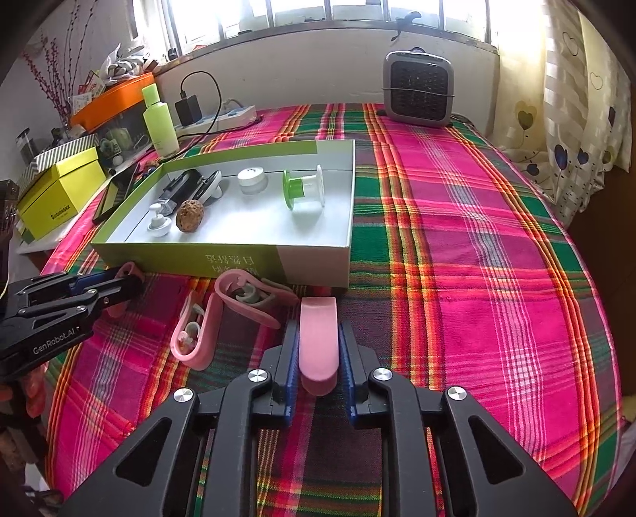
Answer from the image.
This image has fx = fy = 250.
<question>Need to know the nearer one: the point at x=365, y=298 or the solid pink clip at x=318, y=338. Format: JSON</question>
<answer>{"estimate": "solid pink clip at x=318, y=338"}</answer>
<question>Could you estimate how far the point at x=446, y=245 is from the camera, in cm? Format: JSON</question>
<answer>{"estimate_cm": 16}</answer>
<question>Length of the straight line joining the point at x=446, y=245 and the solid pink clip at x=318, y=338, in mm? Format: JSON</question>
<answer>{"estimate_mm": 118}</answer>
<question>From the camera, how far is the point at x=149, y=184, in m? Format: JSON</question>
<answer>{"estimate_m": 0.23}</answer>
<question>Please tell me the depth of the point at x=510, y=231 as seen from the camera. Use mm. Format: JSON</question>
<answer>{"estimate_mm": 162}</answer>
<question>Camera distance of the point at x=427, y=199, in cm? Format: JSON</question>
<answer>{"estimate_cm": 20}</answer>
